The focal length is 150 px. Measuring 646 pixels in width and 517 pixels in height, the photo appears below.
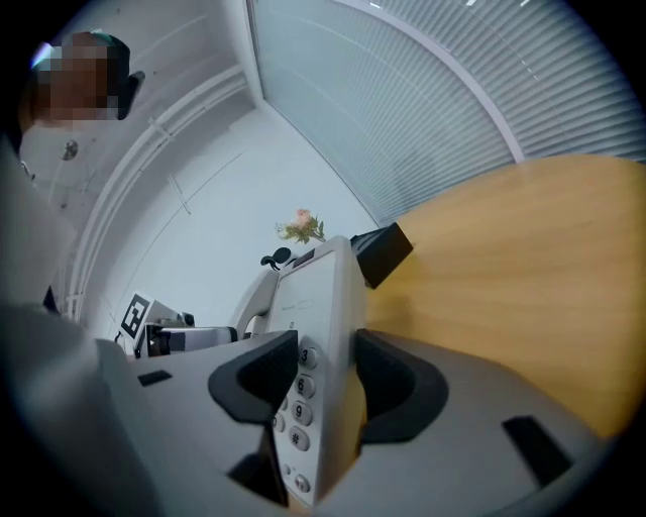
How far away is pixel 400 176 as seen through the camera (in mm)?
725

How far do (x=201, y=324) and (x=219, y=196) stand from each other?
1.41m

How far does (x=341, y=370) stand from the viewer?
0.08m

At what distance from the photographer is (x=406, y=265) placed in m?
0.30

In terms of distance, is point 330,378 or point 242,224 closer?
point 330,378

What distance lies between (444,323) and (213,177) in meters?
1.98

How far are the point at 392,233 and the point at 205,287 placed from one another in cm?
176.7

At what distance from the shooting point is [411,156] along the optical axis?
0.58 m

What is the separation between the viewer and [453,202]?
370mm

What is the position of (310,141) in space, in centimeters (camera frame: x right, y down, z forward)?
(-12.9, -101.6, 116.1)

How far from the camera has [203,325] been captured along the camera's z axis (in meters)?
1.35

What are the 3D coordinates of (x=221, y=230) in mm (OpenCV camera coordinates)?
(-1024, -259, 1335)

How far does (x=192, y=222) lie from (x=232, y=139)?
1.01 m

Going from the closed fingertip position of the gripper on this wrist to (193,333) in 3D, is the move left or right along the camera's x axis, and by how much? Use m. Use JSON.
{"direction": "left", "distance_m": 0.111}

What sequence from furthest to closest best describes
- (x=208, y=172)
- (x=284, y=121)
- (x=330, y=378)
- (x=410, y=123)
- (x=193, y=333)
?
(x=208, y=172), (x=284, y=121), (x=410, y=123), (x=193, y=333), (x=330, y=378)

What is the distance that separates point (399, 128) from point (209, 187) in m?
1.73

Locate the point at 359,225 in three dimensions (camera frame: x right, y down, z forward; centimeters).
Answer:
(33.1, -29.6, 141.3)

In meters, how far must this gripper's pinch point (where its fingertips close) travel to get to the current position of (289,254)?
1.29

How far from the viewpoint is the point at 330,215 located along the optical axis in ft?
4.59

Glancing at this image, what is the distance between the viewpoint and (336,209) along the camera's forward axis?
139.3 cm

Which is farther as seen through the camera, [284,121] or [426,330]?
[284,121]

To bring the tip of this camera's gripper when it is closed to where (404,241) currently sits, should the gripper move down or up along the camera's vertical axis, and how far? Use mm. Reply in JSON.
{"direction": "up", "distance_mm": 88}

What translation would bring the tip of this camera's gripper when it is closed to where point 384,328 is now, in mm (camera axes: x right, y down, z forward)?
(95, 54, 99)

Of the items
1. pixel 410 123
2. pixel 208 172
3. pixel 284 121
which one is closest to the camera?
pixel 410 123

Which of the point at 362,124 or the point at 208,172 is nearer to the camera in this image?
the point at 362,124

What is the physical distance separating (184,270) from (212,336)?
1.85m

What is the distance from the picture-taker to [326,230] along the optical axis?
1.41 metres
